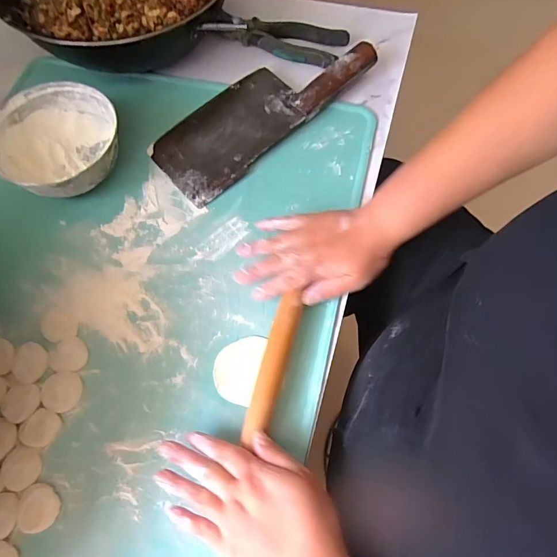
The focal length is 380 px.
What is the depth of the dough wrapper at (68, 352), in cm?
38.9
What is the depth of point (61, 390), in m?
0.371
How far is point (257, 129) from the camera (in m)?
0.450
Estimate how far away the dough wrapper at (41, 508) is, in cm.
34.0
